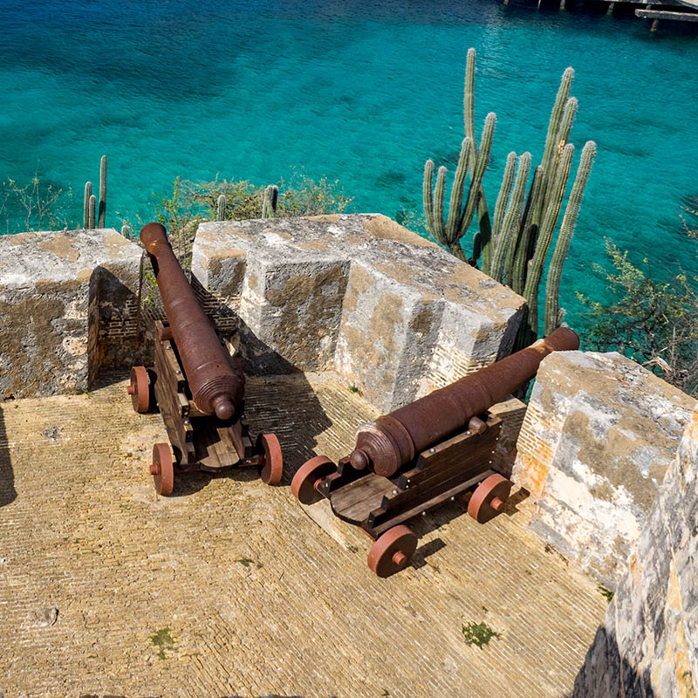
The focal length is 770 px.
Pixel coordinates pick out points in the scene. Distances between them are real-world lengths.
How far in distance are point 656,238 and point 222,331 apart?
1570cm

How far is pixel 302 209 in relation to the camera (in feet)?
46.8

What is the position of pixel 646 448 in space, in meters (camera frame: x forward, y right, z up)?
(5.46, 2.11, -0.71)

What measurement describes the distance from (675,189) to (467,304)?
1799 cm

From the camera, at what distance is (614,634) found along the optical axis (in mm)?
3023

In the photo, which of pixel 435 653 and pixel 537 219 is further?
pixel 537 219

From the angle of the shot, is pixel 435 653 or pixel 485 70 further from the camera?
pixel 485 70

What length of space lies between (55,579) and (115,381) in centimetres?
245

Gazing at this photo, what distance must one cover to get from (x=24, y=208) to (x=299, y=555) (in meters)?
15.2

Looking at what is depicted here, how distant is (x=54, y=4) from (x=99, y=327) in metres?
27.3

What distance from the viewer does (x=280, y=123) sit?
77.5ft

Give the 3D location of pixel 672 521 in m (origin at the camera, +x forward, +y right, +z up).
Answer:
(2.76, 1.16, -0.62)

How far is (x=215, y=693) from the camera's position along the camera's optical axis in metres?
4.75

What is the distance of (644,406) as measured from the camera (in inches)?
231

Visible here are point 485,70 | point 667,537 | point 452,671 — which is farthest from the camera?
point 485,70

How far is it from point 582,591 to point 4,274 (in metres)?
5.33

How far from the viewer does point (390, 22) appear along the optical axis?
105 feet

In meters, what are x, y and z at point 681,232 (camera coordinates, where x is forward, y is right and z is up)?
(20.34, 8.83, 3.09)

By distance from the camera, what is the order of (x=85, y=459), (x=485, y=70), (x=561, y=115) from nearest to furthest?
(x=85, y=459) < (x=561, y=115) < (x=485, y=70)

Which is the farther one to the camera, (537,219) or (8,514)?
(537,219)

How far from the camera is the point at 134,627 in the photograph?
507 cm

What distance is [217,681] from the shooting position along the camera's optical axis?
189 inches

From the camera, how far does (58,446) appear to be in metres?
6.52
